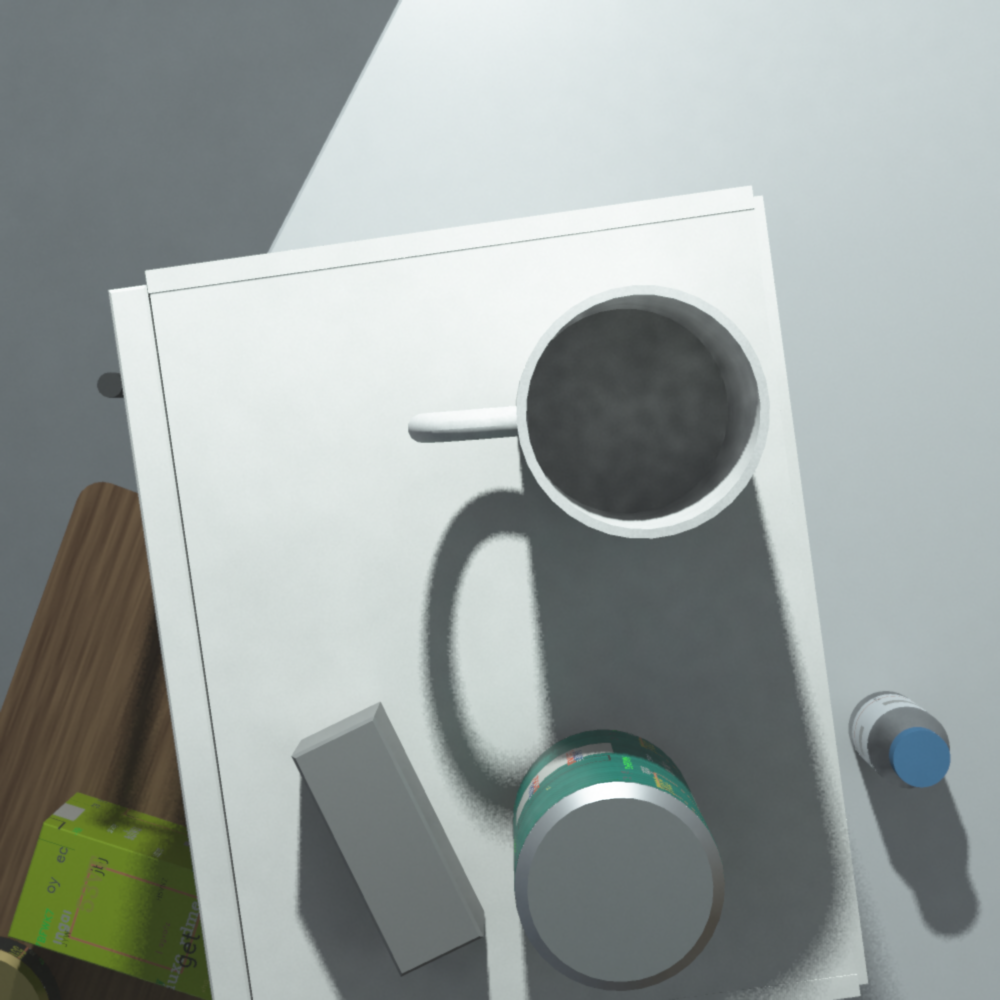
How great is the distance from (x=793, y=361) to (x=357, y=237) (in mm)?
258

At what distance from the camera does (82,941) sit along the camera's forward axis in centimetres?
118.2

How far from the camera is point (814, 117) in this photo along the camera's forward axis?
4.124 feet

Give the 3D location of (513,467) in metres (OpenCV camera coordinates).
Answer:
(0.005, -0.012, 0.807)

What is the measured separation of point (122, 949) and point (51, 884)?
0.168 ft

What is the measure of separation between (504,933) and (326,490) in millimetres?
175

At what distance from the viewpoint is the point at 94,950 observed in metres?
1.18

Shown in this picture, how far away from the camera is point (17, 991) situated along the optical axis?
4.080 feet

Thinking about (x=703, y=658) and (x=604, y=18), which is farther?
(x=604, y=18)

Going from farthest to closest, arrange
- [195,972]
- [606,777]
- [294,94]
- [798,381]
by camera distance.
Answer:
[294,94], [798,381], [195,972], [606,777]

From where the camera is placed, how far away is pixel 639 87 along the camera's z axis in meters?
1.26

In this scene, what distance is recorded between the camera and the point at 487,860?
0.81 m

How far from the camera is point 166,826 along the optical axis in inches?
49.59

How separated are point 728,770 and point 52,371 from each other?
1.18 m

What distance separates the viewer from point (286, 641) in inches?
31.89

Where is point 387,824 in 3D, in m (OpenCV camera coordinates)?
(-0.039, 0.113, 0.772)

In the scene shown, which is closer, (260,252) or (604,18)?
(604,18)
